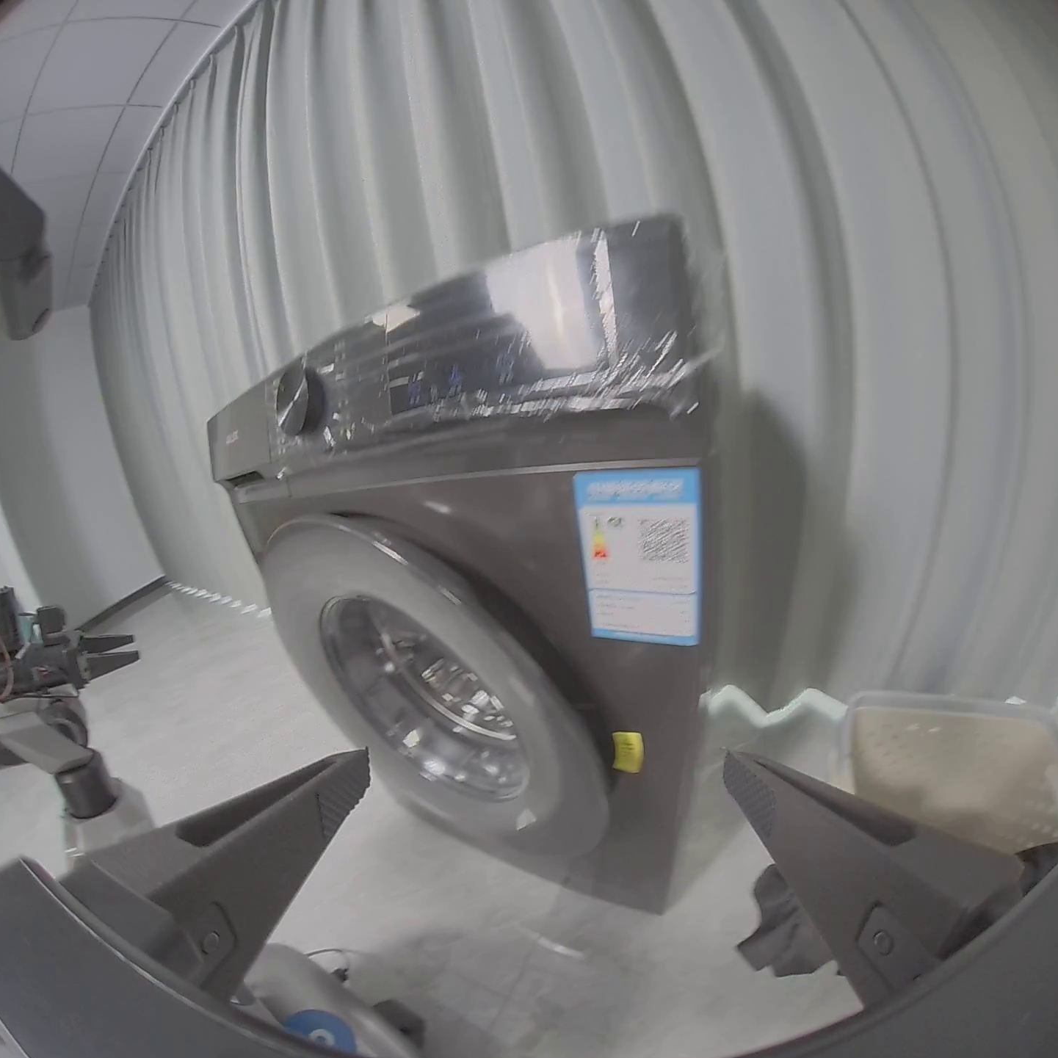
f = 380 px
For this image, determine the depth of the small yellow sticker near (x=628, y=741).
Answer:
28.7 centimeters
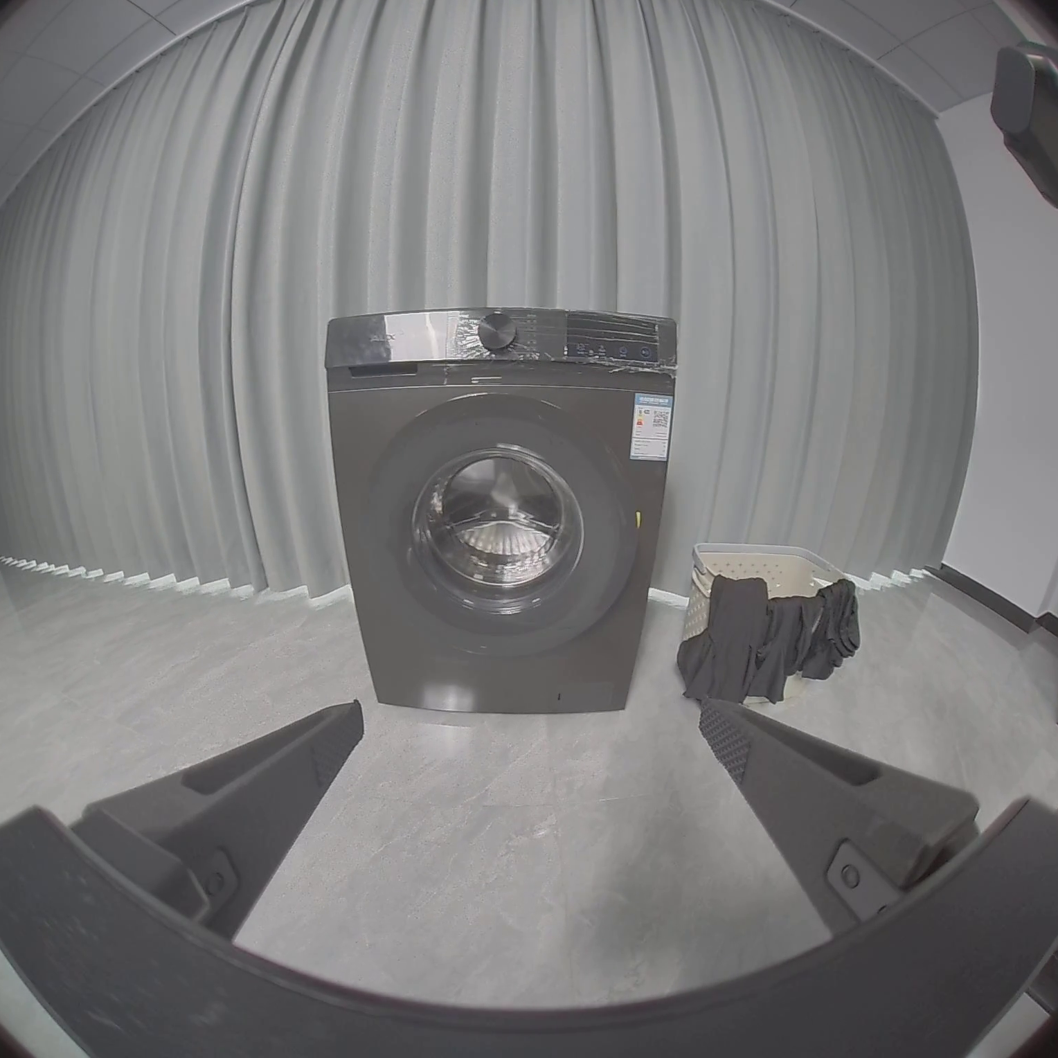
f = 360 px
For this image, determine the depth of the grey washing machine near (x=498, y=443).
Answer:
57.1 centimeters
